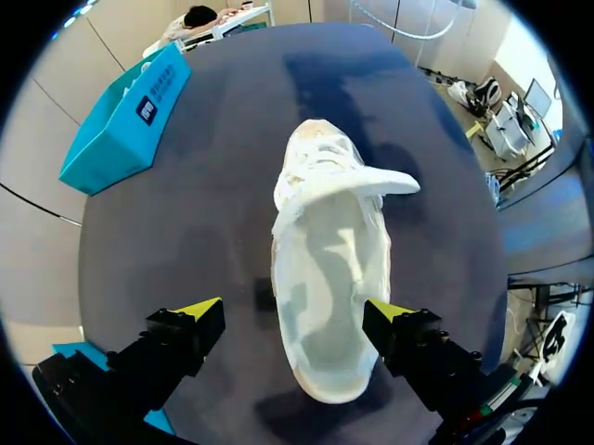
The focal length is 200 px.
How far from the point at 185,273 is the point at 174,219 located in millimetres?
87

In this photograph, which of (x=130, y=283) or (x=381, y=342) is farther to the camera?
(x=130, y=283)

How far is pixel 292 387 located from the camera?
0.187 meters

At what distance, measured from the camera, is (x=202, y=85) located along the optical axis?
14.00 inches

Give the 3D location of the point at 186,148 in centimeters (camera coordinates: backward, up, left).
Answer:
(-29.7, 14.3, 19.8)

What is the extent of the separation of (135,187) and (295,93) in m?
0.367

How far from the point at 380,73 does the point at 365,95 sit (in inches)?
4.79

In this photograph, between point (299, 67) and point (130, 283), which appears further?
point (299, 67)

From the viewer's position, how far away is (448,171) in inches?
9.41

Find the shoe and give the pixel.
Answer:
[329, 250]

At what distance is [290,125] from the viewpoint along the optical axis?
0.284 meters

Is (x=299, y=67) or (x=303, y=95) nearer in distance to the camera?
(x=303, y=95)

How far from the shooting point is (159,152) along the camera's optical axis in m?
0.307

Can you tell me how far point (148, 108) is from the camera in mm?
258

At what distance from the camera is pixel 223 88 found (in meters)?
0.338

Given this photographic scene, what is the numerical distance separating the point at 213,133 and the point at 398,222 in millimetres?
329

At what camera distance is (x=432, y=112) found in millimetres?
273

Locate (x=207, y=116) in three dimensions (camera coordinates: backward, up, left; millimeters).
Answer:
(-315, 219, 173)
